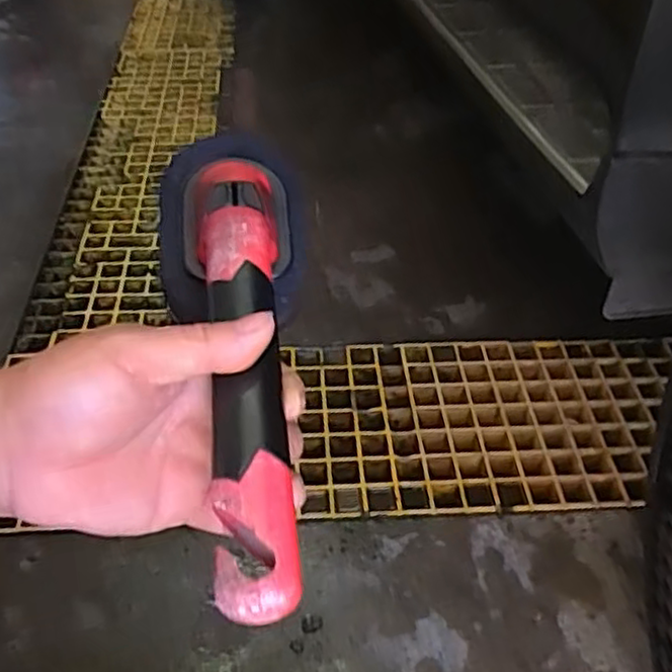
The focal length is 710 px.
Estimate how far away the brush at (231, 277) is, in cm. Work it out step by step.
Opposite edges: (234, 131), (234, 621)
Real size across the view ≈ 23.2 cm
Size in the image = 621 - 131 = 490 px
Depth = focal length × real size / size in the image = 710 × 23.2 / 490 = 33.6 cm
